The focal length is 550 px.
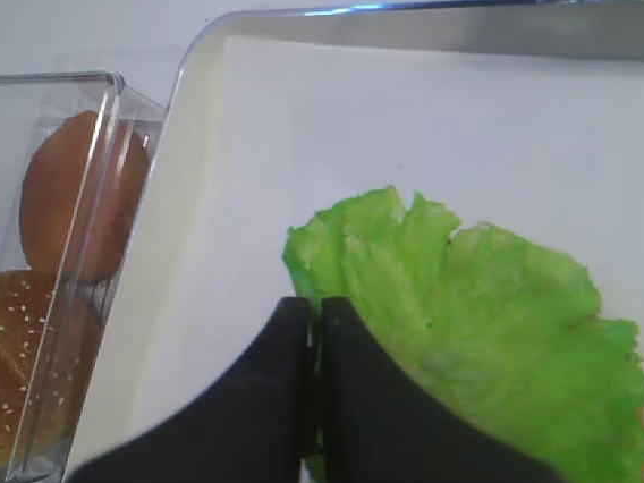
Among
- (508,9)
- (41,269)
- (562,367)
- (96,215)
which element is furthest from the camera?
(41,269)

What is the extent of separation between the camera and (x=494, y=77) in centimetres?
19.2

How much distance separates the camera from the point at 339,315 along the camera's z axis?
0.349 ft

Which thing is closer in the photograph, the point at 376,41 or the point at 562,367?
the point at 562,367

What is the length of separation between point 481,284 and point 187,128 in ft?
0.536

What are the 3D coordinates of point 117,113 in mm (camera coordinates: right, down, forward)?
(-91, -57, 246)

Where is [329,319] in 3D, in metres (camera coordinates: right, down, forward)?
(0.001, 0.015, 0.105)

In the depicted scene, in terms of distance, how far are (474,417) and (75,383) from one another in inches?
7.49

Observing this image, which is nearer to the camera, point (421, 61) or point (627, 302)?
point (627, 302)

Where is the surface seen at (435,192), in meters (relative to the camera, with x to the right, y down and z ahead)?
(0.041, -0.018, 0.198)

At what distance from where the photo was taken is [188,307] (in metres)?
0.260

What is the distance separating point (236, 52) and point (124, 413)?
0.177 metres

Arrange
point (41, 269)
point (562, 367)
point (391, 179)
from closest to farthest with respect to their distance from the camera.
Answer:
point (562, 367) → point (391, 179) → point (41, 269)

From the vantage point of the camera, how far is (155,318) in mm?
266

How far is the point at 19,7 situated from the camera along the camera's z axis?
1.418ft

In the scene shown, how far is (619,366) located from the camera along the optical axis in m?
0.140

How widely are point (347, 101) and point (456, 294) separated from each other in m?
0.105

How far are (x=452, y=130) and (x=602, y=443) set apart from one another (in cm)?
11.0

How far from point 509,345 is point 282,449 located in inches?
4.02

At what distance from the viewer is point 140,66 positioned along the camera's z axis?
0.324 m

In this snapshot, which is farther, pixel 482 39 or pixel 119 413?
pixel 119 413

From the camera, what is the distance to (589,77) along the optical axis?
175 mm

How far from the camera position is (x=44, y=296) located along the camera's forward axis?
269 mm
